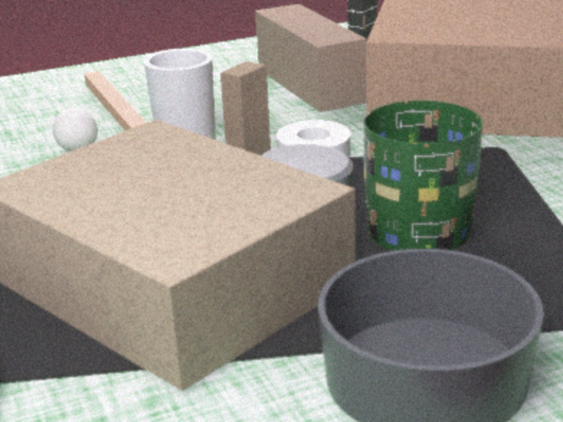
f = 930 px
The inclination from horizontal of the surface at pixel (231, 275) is 90 deg.
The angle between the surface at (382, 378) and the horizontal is 86 deg.
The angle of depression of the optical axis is 27 deg.
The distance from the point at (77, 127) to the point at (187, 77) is 13 centimeters.
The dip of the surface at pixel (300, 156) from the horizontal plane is 0 deg.
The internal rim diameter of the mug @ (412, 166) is 9 centimeters.
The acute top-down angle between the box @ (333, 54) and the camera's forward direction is 23 deg.
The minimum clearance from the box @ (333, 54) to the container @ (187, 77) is 13 centimeters.
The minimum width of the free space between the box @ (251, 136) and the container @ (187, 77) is 1 centimeter.
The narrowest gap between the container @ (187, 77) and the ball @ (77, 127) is 6 centimeters.
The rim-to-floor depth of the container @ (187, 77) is 9 centimeters.
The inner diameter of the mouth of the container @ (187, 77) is 5 centimeters.
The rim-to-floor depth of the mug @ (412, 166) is 9 centimeters.
